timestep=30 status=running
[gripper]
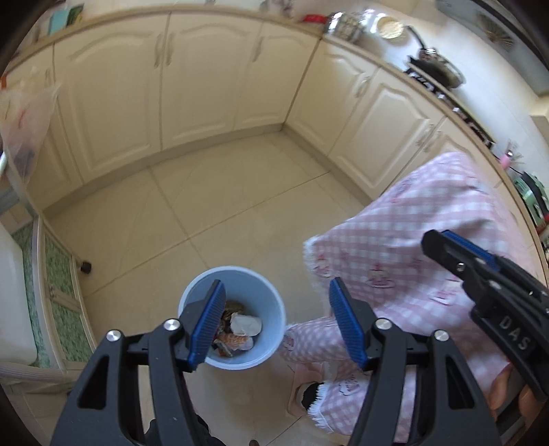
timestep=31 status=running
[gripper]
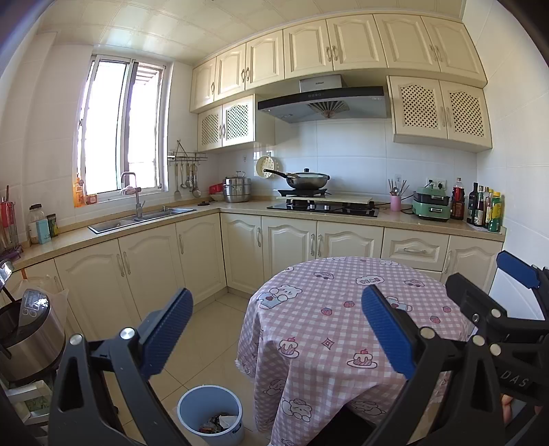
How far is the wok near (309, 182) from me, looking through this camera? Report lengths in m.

1.499 m

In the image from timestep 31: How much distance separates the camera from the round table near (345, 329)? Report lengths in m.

0.399 m

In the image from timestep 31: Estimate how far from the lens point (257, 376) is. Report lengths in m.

0.443 m

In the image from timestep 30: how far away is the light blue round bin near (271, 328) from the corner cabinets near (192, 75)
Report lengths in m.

0.972 m

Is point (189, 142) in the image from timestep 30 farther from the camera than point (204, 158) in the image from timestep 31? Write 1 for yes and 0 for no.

0

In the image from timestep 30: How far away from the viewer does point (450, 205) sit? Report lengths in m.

0.207 m

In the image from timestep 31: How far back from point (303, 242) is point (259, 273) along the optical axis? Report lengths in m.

0.253 m

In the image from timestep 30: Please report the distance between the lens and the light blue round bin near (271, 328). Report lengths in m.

0.507 m

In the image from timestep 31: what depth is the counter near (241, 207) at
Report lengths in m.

1.656 m

